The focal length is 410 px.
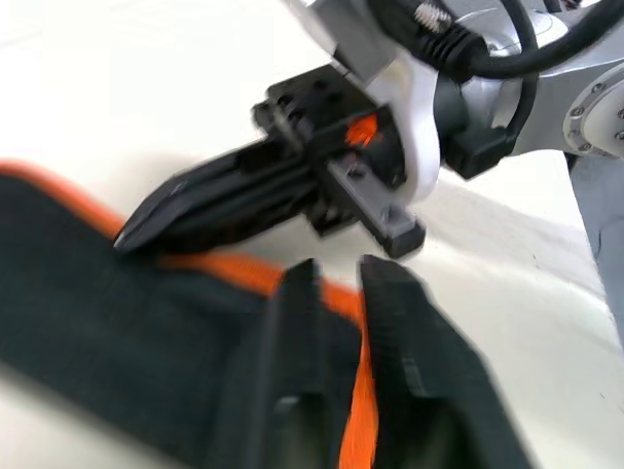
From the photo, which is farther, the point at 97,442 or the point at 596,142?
the point at 596,142

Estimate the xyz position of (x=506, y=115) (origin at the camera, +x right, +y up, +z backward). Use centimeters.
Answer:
(7.9, 4.8, -16.3)

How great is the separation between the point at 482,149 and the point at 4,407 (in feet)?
0.606

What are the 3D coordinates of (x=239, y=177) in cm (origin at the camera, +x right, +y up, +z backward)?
(-2.6, 2.1, -14.6)

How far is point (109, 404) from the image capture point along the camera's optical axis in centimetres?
12.7

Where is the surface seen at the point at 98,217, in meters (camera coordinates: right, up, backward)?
(-0.085, 0.007, -0.159)

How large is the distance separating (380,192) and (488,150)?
5.5cm

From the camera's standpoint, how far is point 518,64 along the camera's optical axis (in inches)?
3.85

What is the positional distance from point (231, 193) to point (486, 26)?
118 mm

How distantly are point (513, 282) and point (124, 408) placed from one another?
0.197 meters

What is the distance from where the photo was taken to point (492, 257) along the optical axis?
0.230m

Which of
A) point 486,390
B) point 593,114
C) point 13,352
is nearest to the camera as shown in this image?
point 486,390

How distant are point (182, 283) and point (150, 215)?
31 millimetres

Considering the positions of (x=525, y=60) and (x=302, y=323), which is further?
(x=525, y=60)

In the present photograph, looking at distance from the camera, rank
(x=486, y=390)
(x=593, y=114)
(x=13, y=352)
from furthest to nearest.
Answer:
1. (x=593, y=114)
2. (x=13, y=352)
3. (x=486, y=390)

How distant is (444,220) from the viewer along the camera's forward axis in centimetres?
24.1

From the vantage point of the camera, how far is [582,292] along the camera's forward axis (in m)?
0.231

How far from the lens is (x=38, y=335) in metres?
0.133

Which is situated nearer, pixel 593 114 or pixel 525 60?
pixel 525 60

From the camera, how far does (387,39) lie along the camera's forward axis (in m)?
0.112

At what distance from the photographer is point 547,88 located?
161 mm

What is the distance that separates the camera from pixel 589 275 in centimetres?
24.3

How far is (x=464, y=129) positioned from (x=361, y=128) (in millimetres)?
47
